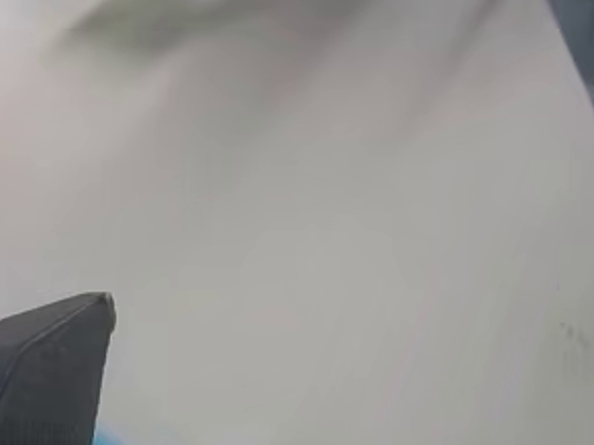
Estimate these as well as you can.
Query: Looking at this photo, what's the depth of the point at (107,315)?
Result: 9.6 cm
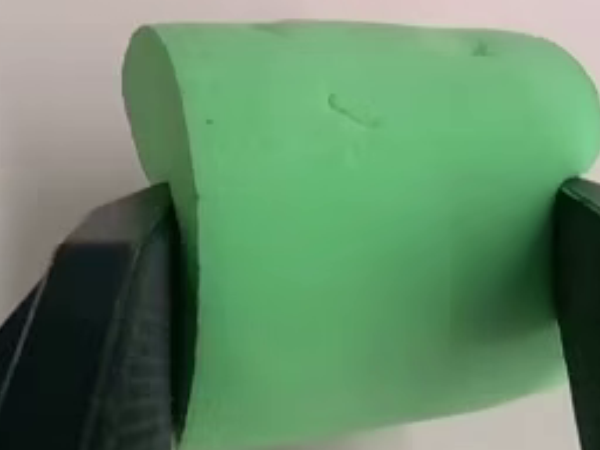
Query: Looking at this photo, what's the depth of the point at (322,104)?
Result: 8.9 cm
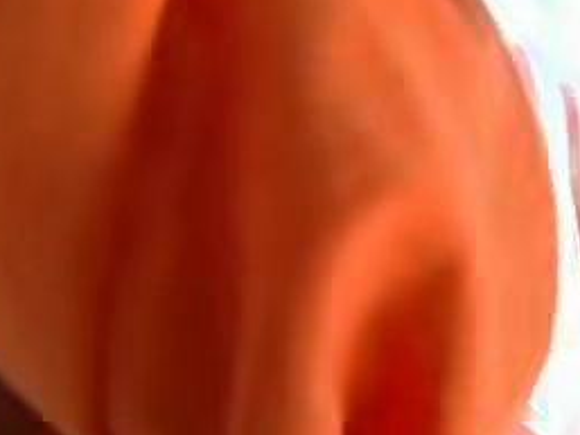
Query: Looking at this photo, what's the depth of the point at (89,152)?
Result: 5.9 cm
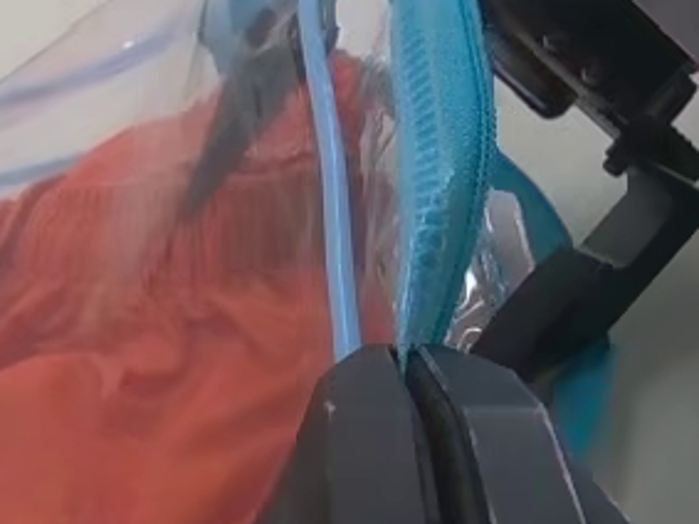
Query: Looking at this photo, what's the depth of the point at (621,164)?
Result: 21.1 cm
